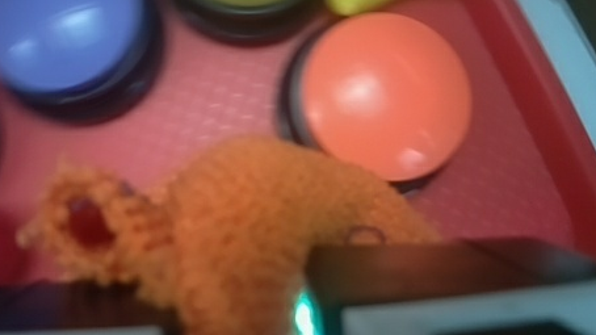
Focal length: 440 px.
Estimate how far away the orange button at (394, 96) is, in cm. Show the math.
True size ≈ 7.2 cm
Edges: (307, 59), (466, 128)
Size in pixels = √((466 − 307)² + (128 − 59)²) = 173 px
Depth = focal length × true size ÷ size in pixels = 440 × 7.2 ÷ 173 = 18.3 cm
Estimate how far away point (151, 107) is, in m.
0.20
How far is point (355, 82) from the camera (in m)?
0.17
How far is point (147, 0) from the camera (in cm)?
19.8
